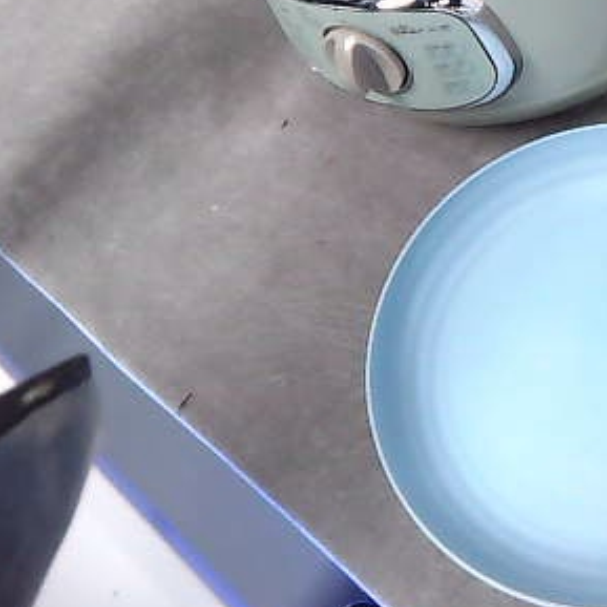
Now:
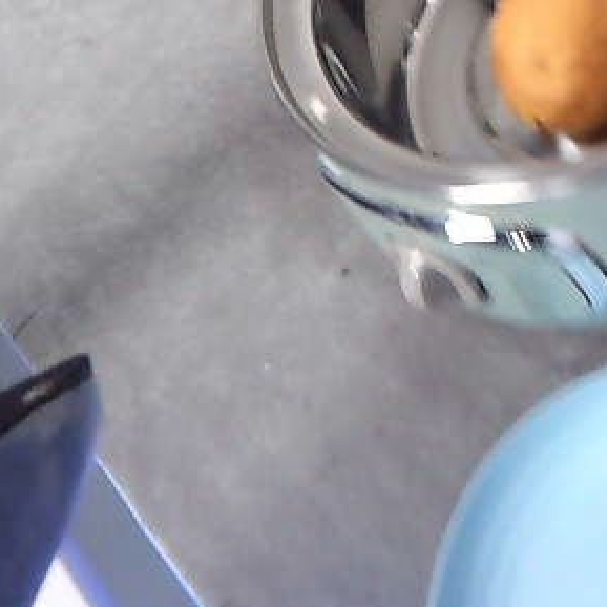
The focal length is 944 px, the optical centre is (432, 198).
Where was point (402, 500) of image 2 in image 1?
[343, 293]
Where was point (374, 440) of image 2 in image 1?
[316, 250]
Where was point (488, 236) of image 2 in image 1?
[409, 2]
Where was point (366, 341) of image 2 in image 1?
[305, 175]
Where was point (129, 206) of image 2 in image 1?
[78, 96]
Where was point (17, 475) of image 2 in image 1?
on the gripper
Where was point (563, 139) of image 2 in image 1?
out of view
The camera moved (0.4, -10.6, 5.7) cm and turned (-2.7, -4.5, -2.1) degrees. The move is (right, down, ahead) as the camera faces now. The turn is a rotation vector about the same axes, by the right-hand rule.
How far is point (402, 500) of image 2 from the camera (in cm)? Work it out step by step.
In image 1: (343, 293)
Lens distortion: small
Without the rotation = (343, 293) rotated by (2.7, 4.5, 2.1) degrees = (415, 246)
Parallax in y = 246 - 500 = -254 px
Pixels from centre = 246 - 198 = 48 px
Depth = (focal length * move down - pixels from centre * move ahead) / parallax = (944 * (-10.6) - 48 * 5.7) / (-254) = (-10006.4 - 273.6) / (-254) = -10280 / (-254) = 40.5 cm
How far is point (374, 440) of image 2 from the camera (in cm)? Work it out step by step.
In image 1: (316, 250)
Lens distortion: small
Without the rotation = (316, 250) rotated by (2.7, 4.5, 2.1) degrees = (390, 202)
Parallax in y = 202 - 440 = -238 px
Pixels from centre = 202 - 198 = 4 px
Depth = (focal length * move down - pixels from centre * move ahead) / parallax = (944 * (-10.6) - 4 * 5.7) / (-238) = (-10006.4 - 22.8) / (-238) = -10029.2 / (-238) = 42.1 cm
